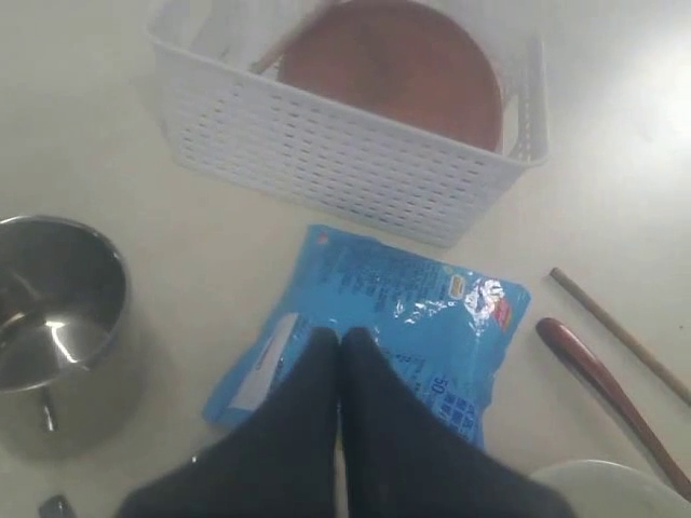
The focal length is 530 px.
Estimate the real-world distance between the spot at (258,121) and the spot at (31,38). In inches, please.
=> Looks like 7.9 inches.
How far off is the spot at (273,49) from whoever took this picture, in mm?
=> That's 370 millimeters.
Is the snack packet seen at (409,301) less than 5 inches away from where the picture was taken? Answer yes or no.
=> No
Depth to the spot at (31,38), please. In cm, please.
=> Depth: 35.8 centimeters.
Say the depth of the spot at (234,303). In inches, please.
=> Close to 11.0 inches.
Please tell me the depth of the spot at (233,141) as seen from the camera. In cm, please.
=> Somewhere near 28.8 centimeters.
